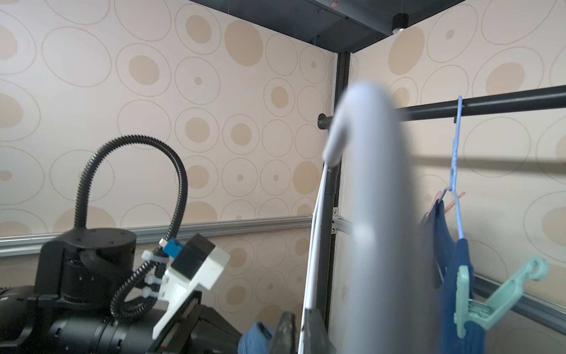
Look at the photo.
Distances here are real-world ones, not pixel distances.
**What is the direct line distance between the point at 208,263 and the point at 146,68? No need to be exact.**
roughly 51 centimetres

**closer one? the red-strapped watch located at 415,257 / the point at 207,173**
not in this picture

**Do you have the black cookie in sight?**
nope

**How much distance separates the camera from the point at 163,109? No need to be exact.**
roughly 59 centimetres

